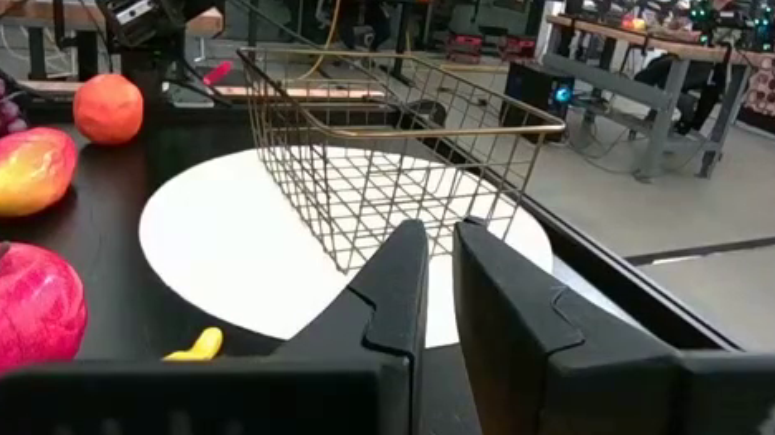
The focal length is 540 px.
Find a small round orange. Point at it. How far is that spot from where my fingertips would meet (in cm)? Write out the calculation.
Where the fingertips would meet: at (451, 247), depth ≈ 10.9 cm
Small round orange: at (110, 105), depth ≈ 56.2 cm
Ahead = object depth - fingertip depth = 56.2 - 10.9 = 45.3 cm
Right of the fingertips ≈ -31.4 cm
Down from the fingertips ≈ -7.1 cm
Straight-line distance = sqrt(ahead^2 + right^2 + down^2) = sqrt(45.3^2 + (-31.4)^2 + (-7.1)^2) = 55.6 cm
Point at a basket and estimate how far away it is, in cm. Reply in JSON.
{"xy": [386, 152], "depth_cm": 69.2}
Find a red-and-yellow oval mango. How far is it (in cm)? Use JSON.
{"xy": [22, 179], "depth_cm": 41.3}
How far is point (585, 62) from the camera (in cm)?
376.9
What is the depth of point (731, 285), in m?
2.156
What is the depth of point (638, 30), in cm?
317.6
